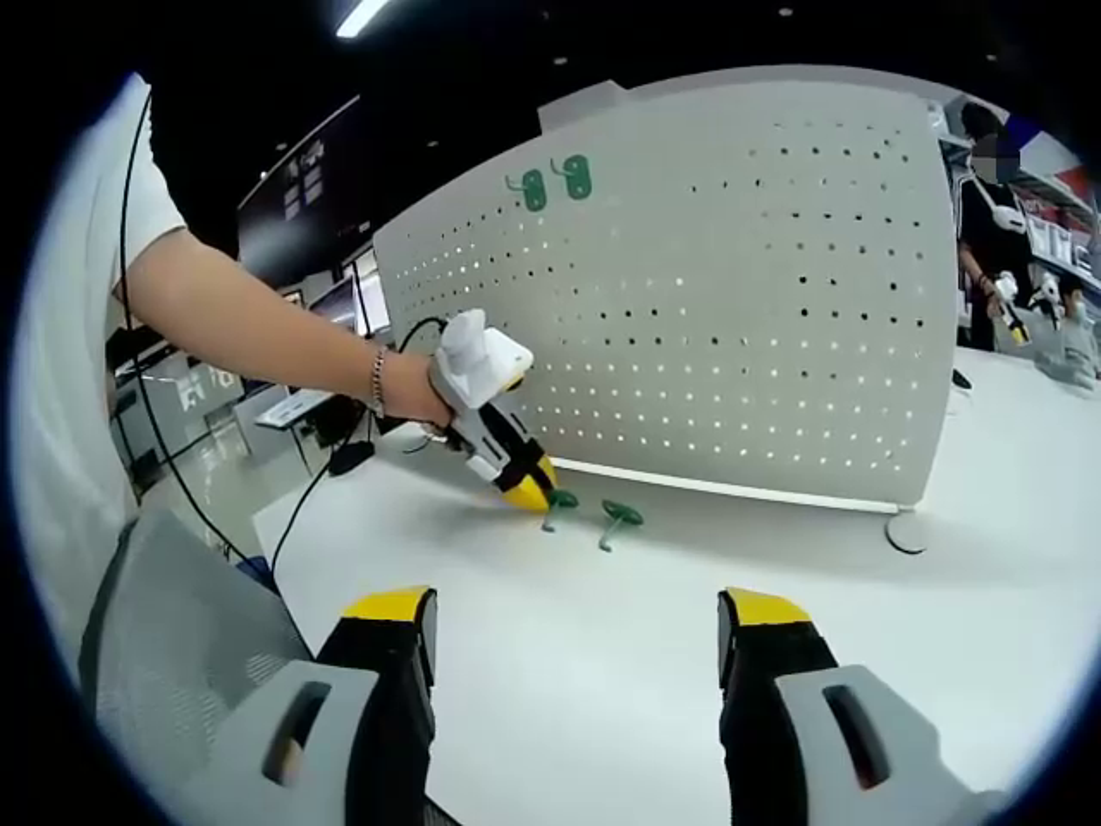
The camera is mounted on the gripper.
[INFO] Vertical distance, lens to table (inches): 8.8
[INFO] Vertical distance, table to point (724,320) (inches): 6.7
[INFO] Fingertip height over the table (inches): 4.8
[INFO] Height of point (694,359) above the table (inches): 5.4
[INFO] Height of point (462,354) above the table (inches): 7.0
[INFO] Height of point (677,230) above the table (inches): 9.8
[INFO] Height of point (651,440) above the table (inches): 2.0
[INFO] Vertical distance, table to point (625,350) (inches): 5.7
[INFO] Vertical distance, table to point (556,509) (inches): 0.0
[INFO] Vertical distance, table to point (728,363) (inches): 5.3
